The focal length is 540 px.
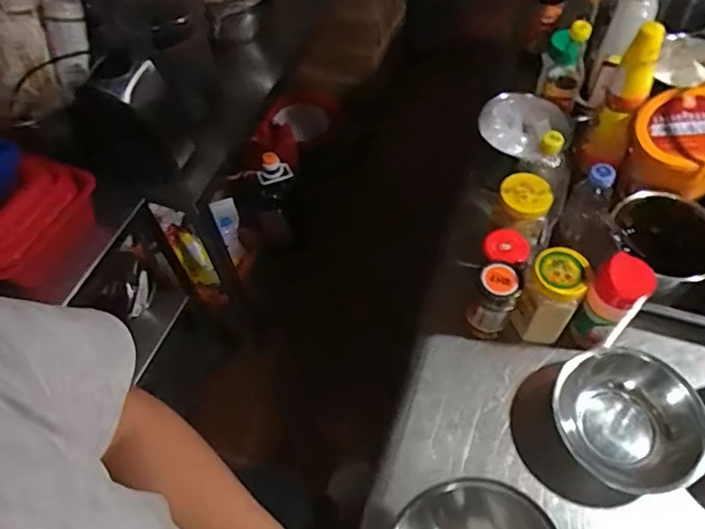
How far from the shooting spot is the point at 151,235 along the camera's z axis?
122.4 centimetres

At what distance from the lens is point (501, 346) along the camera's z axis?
2.691 feet

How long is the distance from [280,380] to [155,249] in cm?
43.9

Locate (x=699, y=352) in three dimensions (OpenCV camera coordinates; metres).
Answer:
(0.512, 0.130, 0.792)

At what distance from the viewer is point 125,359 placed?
0.430m

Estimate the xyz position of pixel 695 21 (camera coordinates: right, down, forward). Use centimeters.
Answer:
(69.3, -49.1, 109.0)

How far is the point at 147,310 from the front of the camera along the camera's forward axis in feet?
4.258

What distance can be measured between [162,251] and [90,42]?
0.448 m

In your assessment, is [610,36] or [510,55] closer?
[610,36]

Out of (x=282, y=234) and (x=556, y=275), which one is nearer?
(x=556, y=275)

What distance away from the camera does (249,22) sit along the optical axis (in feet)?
4.225

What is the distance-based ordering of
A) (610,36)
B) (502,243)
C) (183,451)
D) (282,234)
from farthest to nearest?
(282,234) → (610,36) → (502,243) → (183,451)

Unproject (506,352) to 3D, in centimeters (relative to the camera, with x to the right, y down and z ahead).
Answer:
(23.2, 13.2, 81.2)

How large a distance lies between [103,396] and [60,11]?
36.37 inches

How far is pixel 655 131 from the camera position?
849mm

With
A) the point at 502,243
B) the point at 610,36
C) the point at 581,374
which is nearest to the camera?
the point at 581,374

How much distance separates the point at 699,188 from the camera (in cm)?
84.3

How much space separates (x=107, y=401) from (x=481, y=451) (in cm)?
51.0

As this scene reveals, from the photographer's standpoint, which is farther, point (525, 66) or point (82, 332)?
point (525, 66)

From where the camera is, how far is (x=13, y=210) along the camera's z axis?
2.956 feet

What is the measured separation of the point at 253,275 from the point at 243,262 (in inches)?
2.02

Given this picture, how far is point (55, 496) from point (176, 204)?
0.928 metres

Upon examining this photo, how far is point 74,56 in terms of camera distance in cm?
106.5
